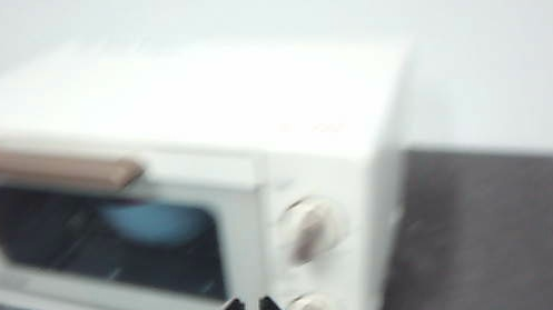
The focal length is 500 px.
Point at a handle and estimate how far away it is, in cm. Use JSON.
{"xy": [110, 175], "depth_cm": 30.8}
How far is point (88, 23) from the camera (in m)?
0.74
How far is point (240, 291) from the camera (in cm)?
36.1
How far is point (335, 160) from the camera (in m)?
0.28
